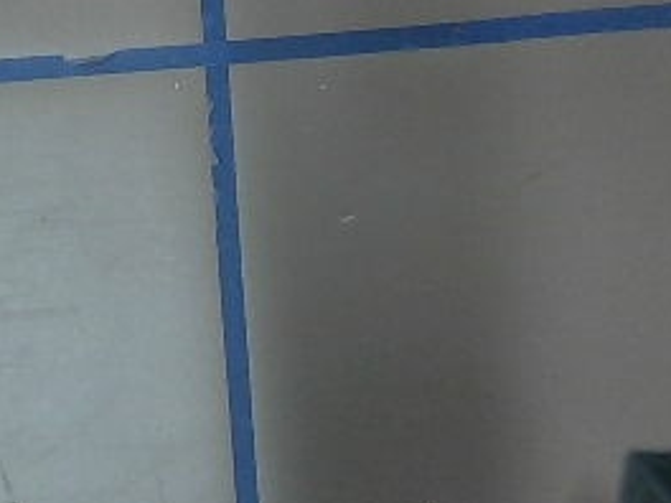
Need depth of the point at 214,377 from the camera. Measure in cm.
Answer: 50.9 cm or so.
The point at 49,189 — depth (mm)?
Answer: It's roughly 488 mm from the lens.
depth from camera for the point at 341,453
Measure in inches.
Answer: Close to 20.5 in.
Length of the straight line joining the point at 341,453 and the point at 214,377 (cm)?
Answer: It's about 6.4 cm.
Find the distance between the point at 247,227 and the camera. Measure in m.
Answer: Maybe 0.499 m.
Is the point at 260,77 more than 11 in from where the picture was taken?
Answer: Yes
